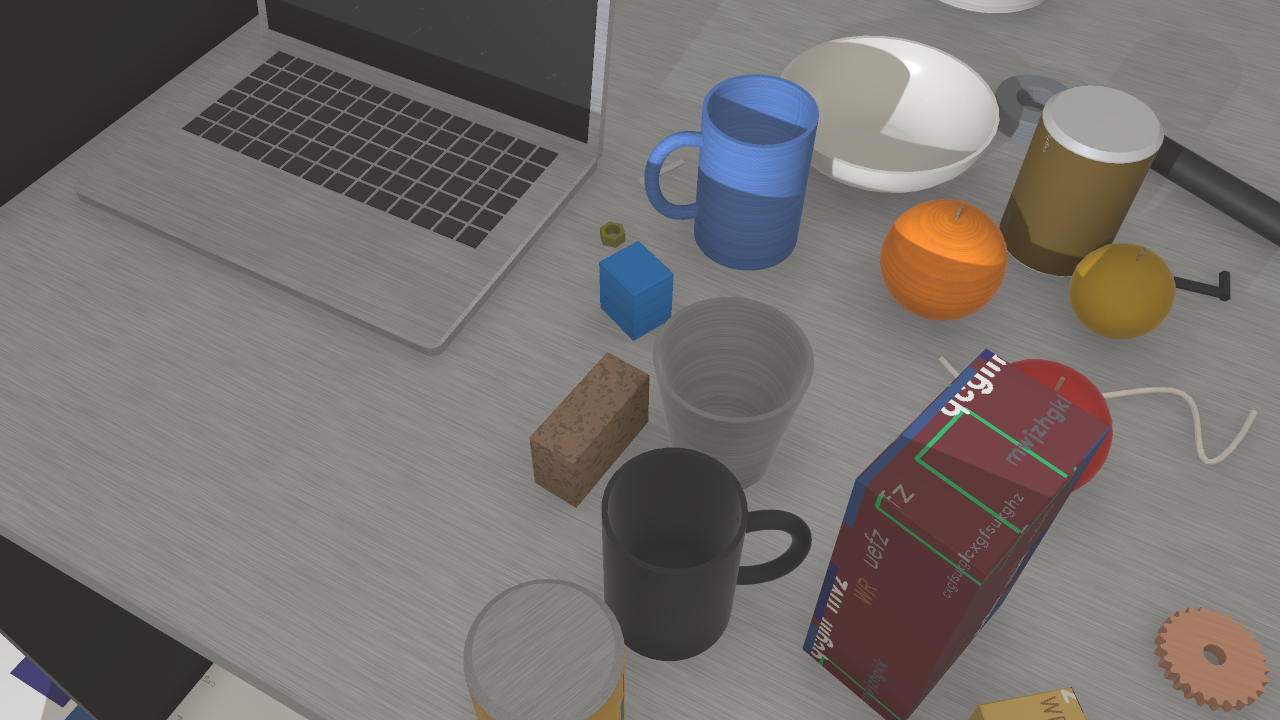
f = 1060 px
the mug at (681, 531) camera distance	58 cm.
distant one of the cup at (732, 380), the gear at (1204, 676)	The cup.
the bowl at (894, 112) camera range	83 cm.
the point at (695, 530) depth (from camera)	58 cm.
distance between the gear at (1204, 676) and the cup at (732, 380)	29 cm.
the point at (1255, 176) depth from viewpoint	80 cm.
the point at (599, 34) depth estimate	73 cm.
